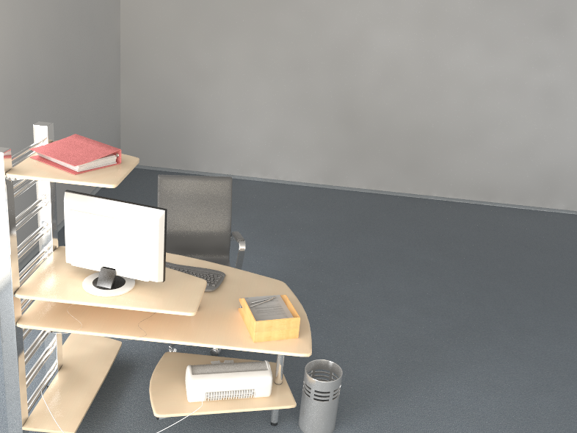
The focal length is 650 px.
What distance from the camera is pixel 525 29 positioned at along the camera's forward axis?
681 cm

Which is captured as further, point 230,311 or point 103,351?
point 103,351

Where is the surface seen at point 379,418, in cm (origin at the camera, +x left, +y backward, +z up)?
(-53, -381, -118)

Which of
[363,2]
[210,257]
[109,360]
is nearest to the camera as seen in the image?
[109,360]

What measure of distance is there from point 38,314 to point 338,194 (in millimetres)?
4620

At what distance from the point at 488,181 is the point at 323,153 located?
6.35 feet

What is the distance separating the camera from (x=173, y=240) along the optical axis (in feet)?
14.1

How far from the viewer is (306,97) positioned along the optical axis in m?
7.20

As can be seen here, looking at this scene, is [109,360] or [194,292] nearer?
[194,292]

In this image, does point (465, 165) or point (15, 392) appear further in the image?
point (465, 165)

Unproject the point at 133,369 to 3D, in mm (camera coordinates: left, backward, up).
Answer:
(951, -4047, -940)

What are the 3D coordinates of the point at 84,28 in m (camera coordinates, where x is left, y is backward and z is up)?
(1.86, -5.96, 1.71)

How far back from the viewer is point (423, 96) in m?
7.13

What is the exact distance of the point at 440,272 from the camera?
572 centimetres

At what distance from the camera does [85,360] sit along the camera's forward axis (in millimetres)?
3855

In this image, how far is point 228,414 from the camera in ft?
12.2

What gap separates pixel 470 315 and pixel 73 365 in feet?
9.62

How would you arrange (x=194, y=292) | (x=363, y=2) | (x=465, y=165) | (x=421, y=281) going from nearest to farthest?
1. (x=194, y=292)
2. (x=421, y=281)
3. (x=363, y=2)
4. (x=465, y=165)

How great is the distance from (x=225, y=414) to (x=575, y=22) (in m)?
5.53

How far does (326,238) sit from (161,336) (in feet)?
10.7

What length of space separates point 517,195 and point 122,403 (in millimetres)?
5354

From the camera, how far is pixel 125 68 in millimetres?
7199

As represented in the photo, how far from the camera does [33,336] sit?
428 centimetres
